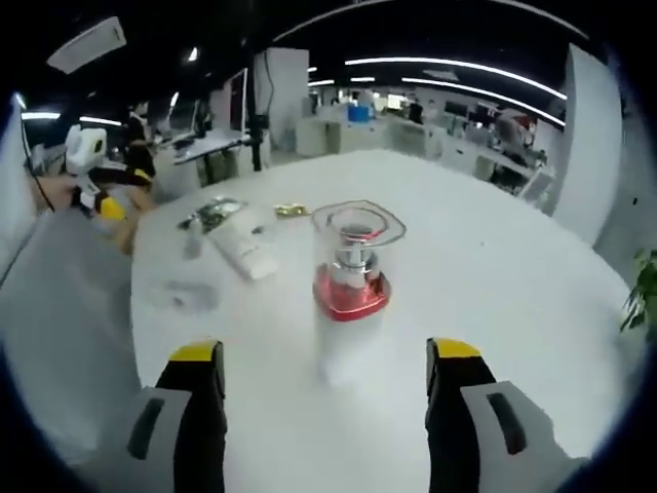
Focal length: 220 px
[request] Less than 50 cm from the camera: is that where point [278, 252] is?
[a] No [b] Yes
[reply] b
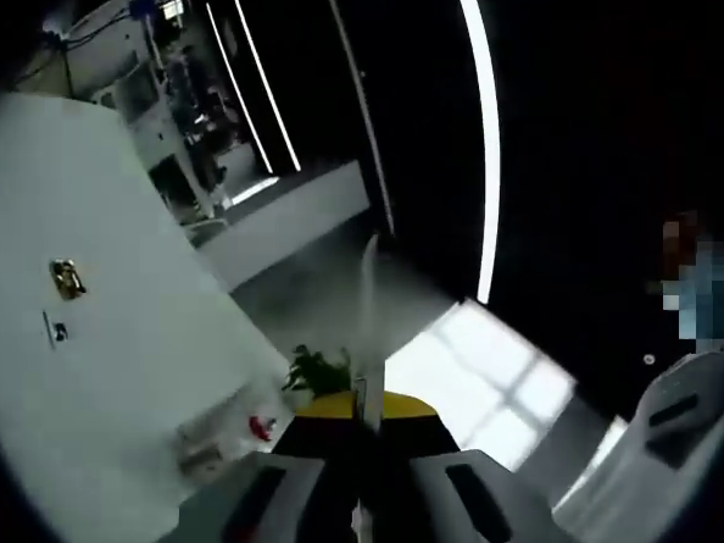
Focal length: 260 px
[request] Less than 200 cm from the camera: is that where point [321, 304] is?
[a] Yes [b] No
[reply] b
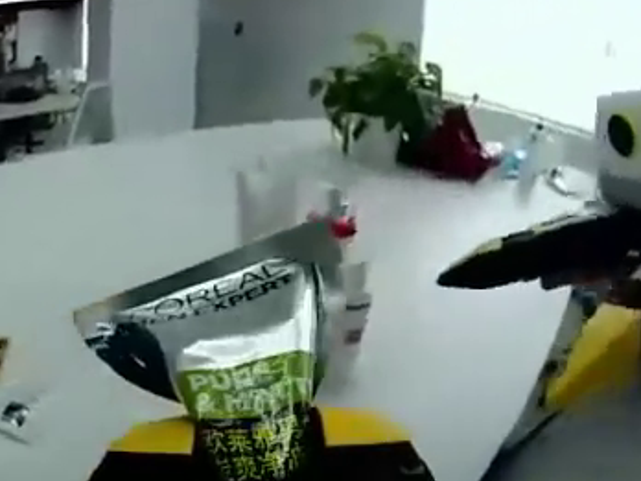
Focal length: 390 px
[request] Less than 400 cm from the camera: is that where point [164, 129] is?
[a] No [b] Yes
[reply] b
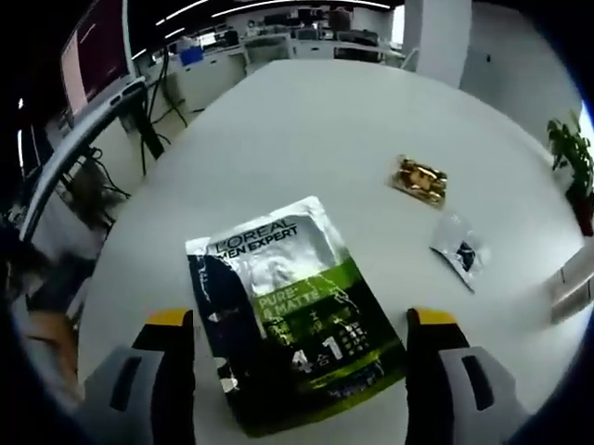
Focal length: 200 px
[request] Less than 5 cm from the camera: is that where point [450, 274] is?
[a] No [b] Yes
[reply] a
